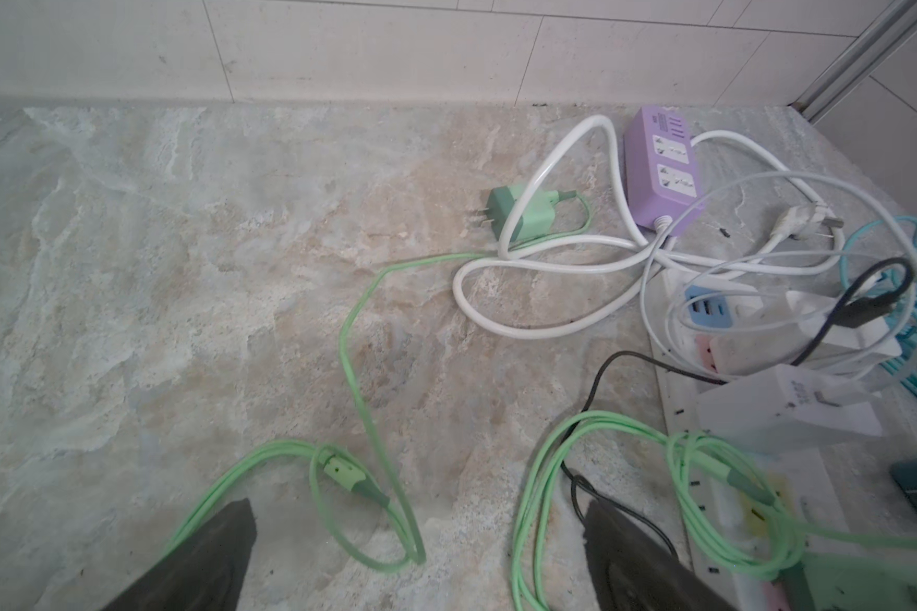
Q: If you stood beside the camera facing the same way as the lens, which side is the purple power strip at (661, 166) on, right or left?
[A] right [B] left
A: [A]
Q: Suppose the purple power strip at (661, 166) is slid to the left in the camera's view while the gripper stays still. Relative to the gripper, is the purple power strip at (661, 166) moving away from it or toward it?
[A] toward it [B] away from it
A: [A]
